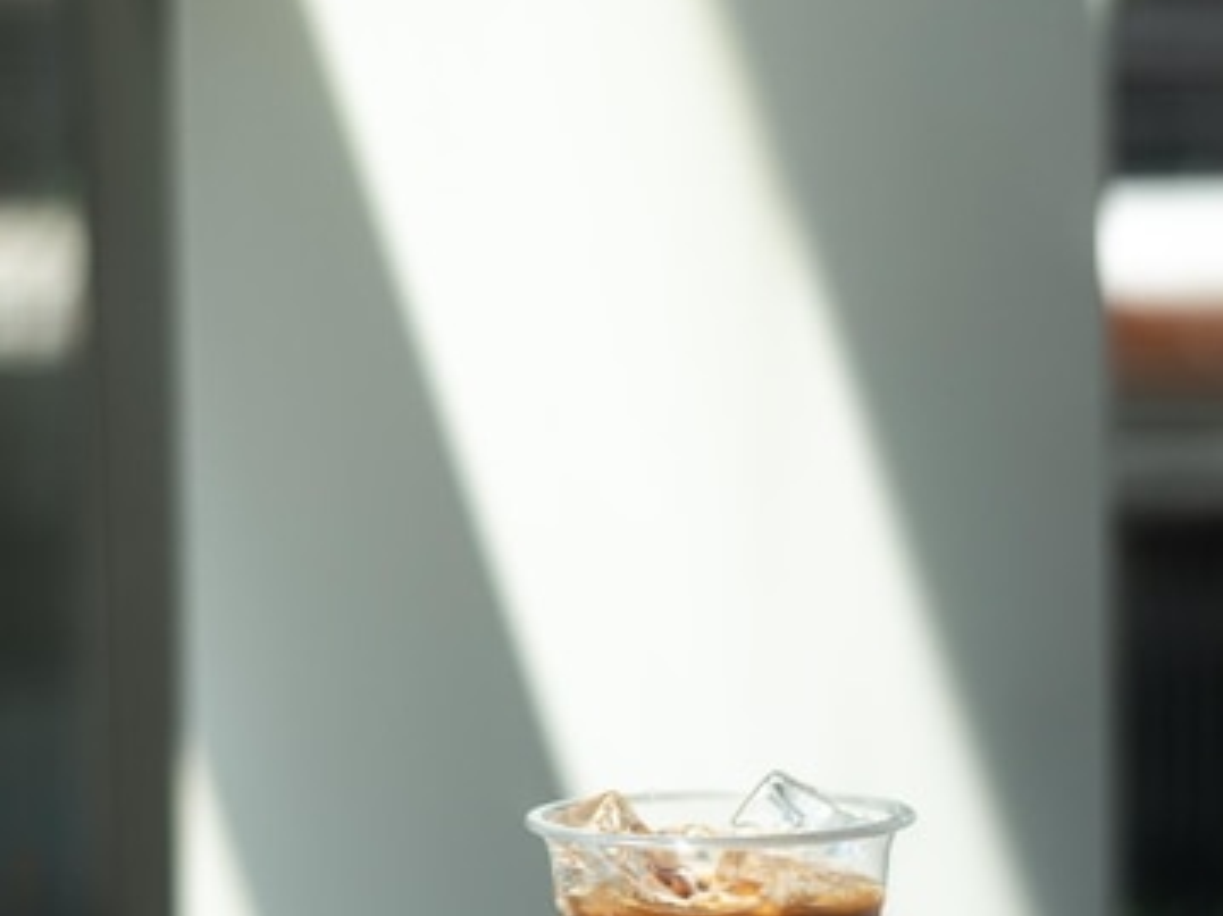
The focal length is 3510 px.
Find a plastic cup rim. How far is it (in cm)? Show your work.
Location: (720, 835)
Opposite edges: (526, 825), (914, 818)
Size in the image = sqrt((914 - 526)^2 + (825 - 818)^2) = 388 px
Actual size ≈ 9.4 cm
Distance = focal length * actual size / size in the image = 3510 * 9.4 / 388 = 85.0 cm
